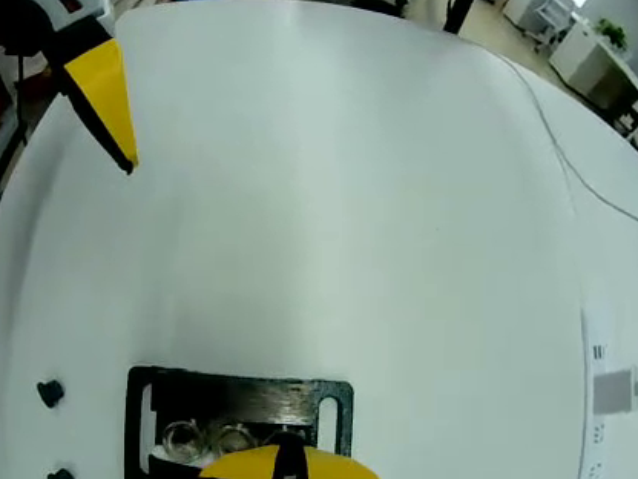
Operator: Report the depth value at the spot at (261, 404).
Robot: The camera is 13.4 centimeters from the spot at (261, 404).
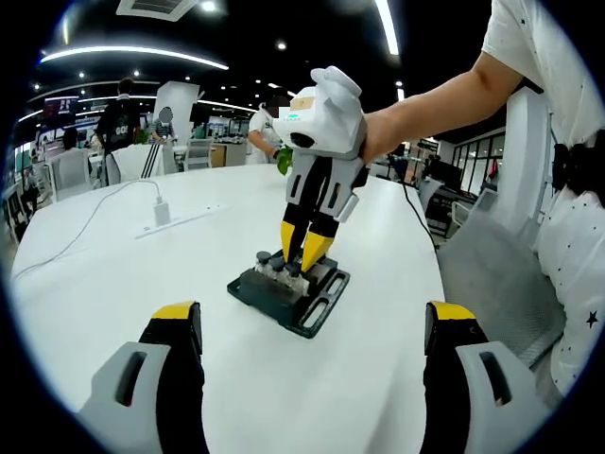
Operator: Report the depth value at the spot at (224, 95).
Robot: The camera is 500.7 centimeters from the spot at (224, 95).
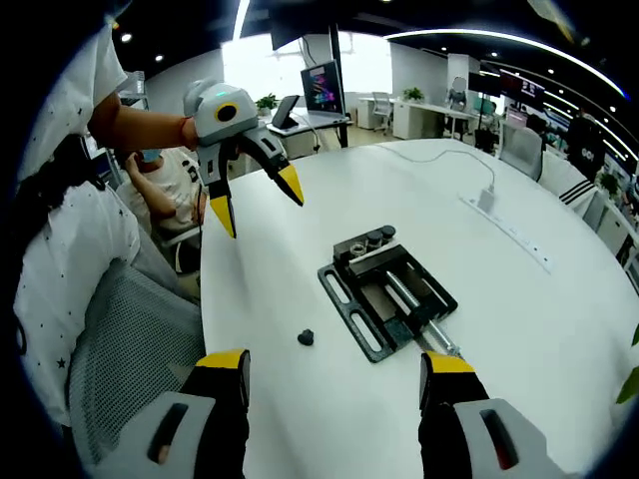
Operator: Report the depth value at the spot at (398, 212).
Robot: The camera is 40.1 centimeters from the spot at (398, 212).
